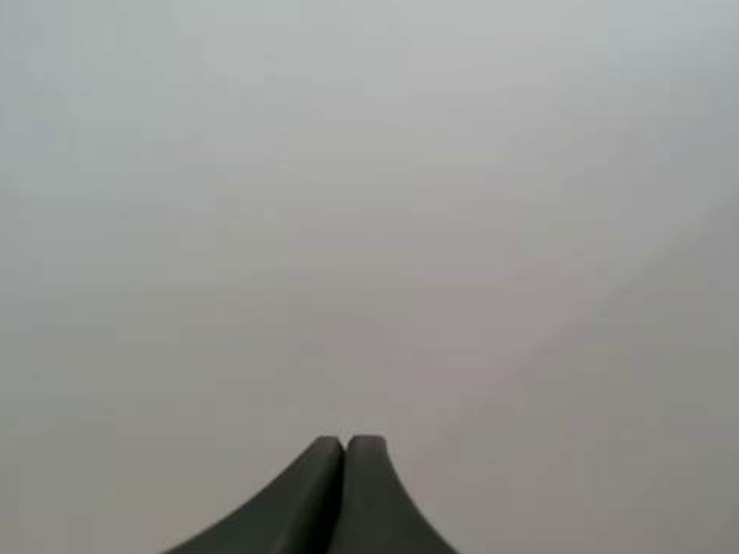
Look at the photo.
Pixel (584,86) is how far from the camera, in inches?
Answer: 16.1 in
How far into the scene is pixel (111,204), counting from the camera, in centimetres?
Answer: 46.7 cm
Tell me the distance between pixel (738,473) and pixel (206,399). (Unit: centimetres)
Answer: 45.3 cm
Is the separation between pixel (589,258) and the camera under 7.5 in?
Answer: No
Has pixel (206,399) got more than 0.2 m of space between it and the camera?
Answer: Yes
